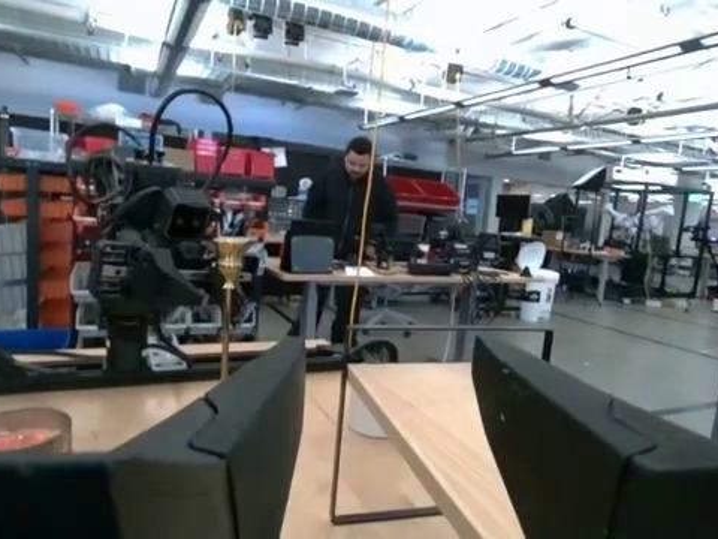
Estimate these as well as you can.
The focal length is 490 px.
- Which of these two is further from the camera: the surface at <512, 404>, the surface at <410, 27>? Reply in plain English.
- The surface at <410, 27> lies farther out.
- quick q: the surface at <646, 69> under 2200 mm from the cam? Yes or no?
- No
- Answer this for the image: the surface at <108, 288> closer to the camera than the surface at <24, 375>? Yes or no?
- Yes
- What's the range from the camera to the surface at <382, 508>? Reply in plain English.
- Looks like 457 mm.
- What distance separates the surface at <108, 288> from the surface at <593, 207>? Reply in plain English.
- 5702 mm or so.
- Depth estimate for the surface at <593, 207>, please. Reply in plain English.
- 5375 mm or so.
- Distance between the surface at <512, 404> and the surface at <382, 508> please
Reply in plain English.
- They're about 422 mm apart.
- In three-dimensional space, how far apart are the surface at <646, 69> and the surface at <410, 27>? Reply in plain English.
- Roughly 2176 mm in a straight line.
